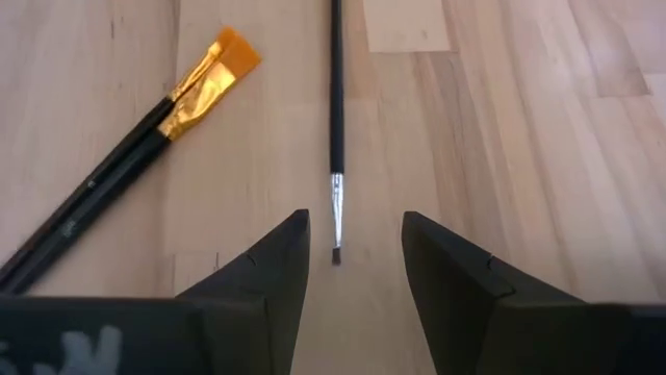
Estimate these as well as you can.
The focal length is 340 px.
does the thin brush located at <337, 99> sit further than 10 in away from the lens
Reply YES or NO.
NO
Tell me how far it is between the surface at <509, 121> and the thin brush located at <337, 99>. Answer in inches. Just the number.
3.1
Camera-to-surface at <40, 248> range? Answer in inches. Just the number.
5.0
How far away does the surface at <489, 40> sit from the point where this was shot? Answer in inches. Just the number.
6.6
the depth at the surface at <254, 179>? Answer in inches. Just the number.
5.5
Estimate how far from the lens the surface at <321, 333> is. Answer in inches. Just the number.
4.9
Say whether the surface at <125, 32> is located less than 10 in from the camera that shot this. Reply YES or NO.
YES
